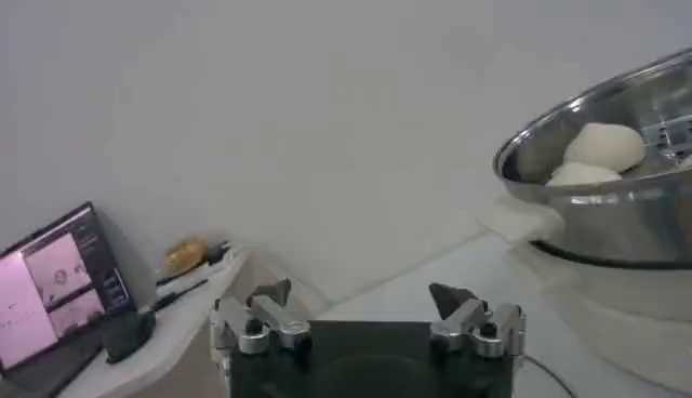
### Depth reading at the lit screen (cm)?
About 73.5 cm

